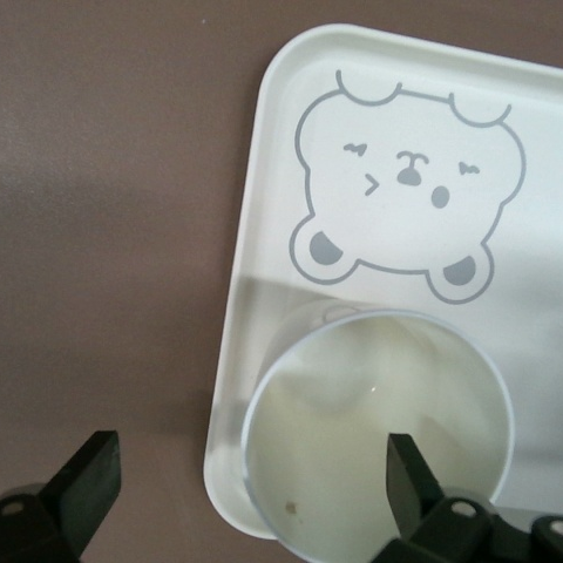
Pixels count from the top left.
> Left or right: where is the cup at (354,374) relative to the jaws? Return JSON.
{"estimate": "right"}
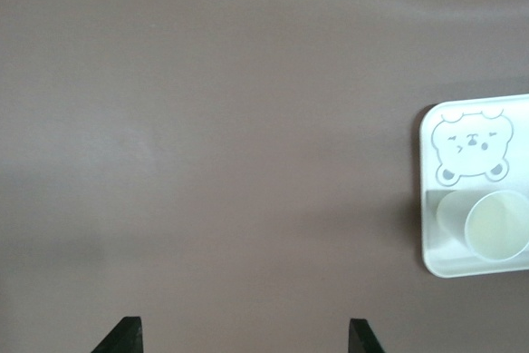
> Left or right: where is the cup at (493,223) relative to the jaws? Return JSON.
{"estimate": "right"}
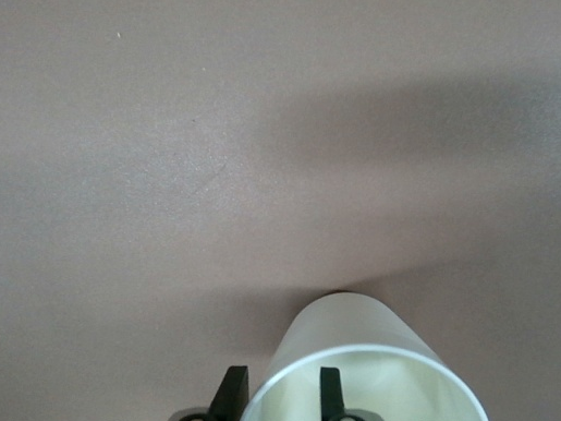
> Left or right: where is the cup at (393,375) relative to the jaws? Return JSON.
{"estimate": "right"}
